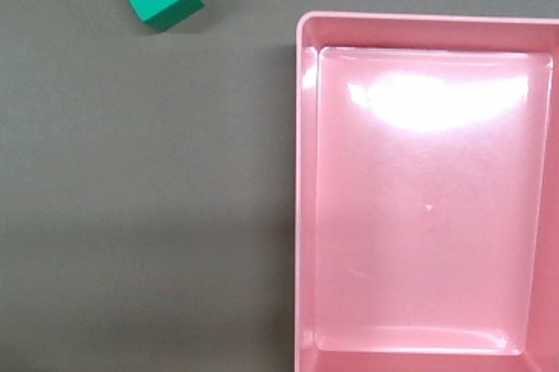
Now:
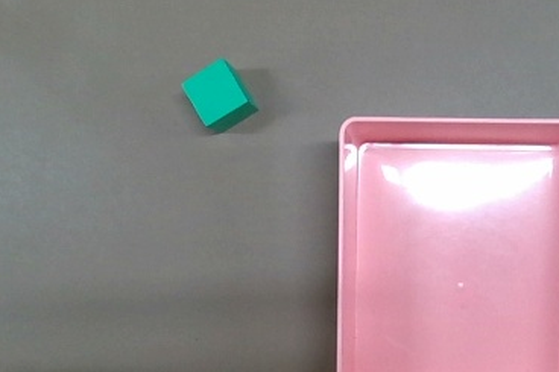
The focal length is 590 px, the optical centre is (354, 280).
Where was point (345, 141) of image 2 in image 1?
[304, 43]
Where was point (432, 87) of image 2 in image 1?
out of view
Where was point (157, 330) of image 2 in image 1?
[97, 256]
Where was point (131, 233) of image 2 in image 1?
[62, 147]
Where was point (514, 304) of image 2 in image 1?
[485, 228]
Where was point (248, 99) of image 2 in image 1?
out of view
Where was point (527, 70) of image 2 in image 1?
out of view
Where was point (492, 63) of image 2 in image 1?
out of view
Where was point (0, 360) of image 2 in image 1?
out of view
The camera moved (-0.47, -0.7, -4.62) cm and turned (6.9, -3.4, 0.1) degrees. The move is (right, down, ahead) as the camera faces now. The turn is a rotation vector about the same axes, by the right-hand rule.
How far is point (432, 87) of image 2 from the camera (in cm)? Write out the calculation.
Same point in image 1: out of view, so can't triangulate
Depth by eye ≈ 59.8 cm
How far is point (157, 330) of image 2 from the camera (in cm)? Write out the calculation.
Same point in image 1: (97, 256)
Lens distortion: small
With the camera's turn undone = (97, 256) rotated by (-6.9, 3.4, -0.1) degrees = (137, 327)
Disparity in x = 137 - 157 = -20 px
Pixels from centre = 137 - 354 = -217 px
Depth = (focal length · move right - pixels from centre · move ahead) / disparity = (590 · (-0.47) - (-217) · (-4.62)) / (-20) = (-277.3 - 1002.54) / (-20) = -1279.84 / (-20) = 64.0 cm
